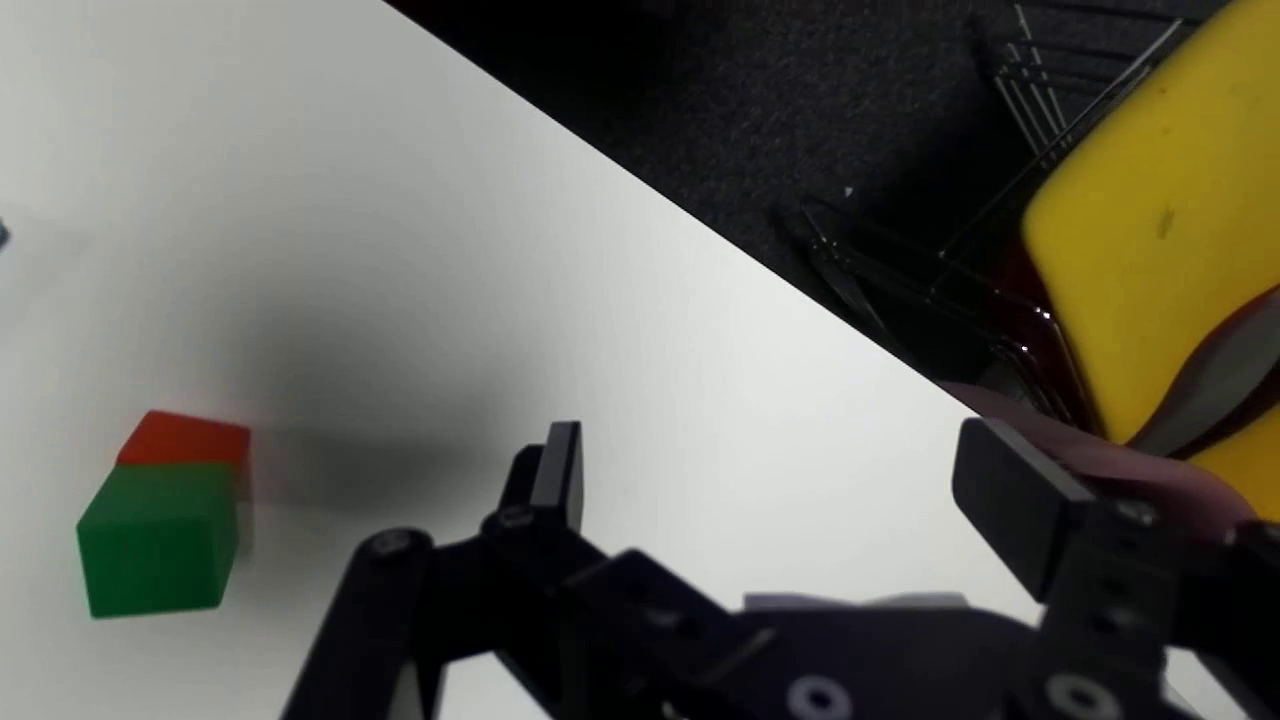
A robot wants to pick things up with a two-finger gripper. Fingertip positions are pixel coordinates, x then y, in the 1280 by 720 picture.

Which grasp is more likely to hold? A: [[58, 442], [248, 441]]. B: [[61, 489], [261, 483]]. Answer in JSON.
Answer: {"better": "B", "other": "misses"}

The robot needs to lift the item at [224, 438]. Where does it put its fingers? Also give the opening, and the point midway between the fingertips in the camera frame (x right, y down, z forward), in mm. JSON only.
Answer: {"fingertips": [[58, 548], [274, 521]], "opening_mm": 89, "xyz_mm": [-218, 83, 325]}

